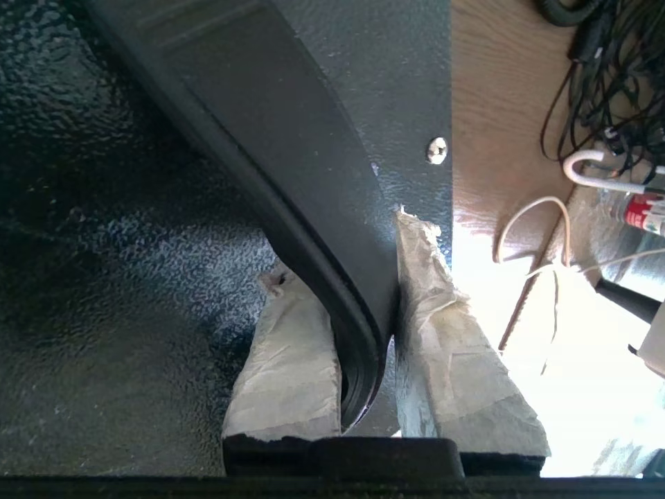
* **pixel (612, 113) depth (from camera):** 736 mm
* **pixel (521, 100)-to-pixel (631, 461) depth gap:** 1316 mm
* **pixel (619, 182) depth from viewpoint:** 711 mm
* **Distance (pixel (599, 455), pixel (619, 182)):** 1342 mm
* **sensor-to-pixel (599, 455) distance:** 1619 mm
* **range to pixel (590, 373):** 1176 mm
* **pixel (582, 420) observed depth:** 1329 mm
